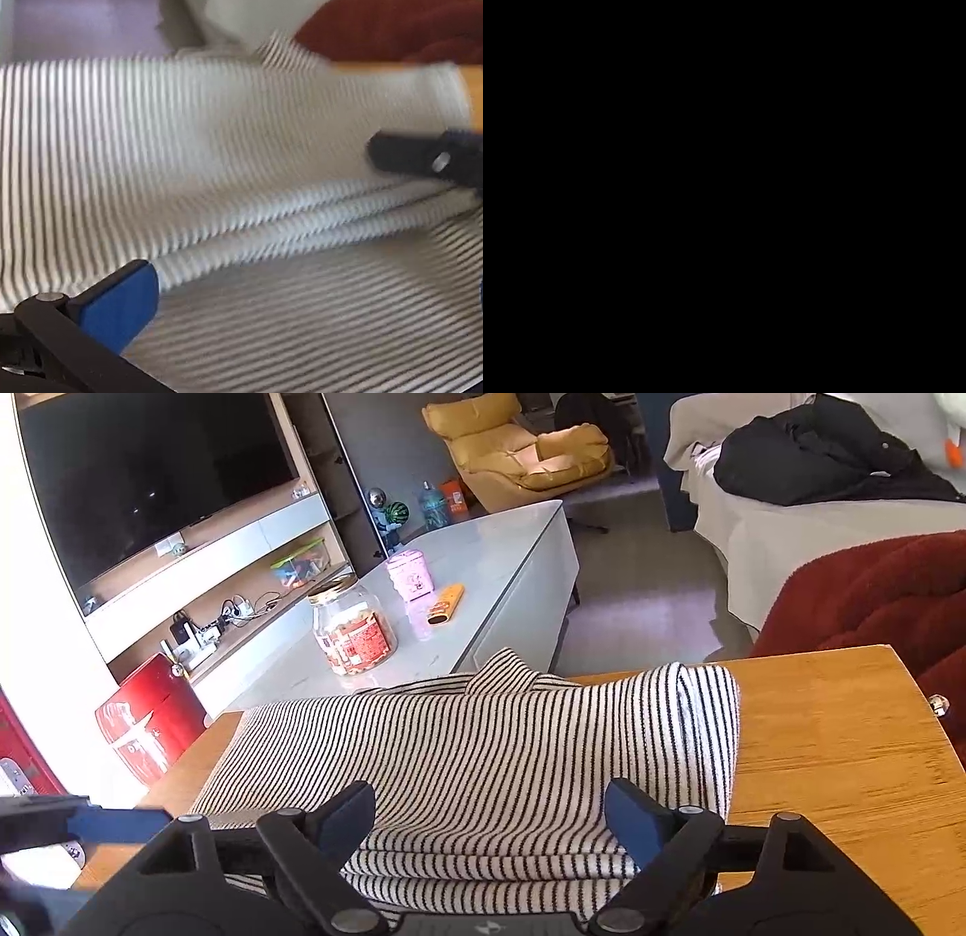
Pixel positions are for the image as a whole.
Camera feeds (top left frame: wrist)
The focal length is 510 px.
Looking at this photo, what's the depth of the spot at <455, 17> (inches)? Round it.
Maybe 22 in.
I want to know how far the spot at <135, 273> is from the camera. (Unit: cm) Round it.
Maybe 13 cm.
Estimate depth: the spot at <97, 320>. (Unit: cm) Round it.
It's 11 cm away.
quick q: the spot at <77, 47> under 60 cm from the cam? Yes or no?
No.
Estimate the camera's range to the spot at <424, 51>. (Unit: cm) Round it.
The spot at <424, 51> sits about 54 cm away.
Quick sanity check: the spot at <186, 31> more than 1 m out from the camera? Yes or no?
Yes.
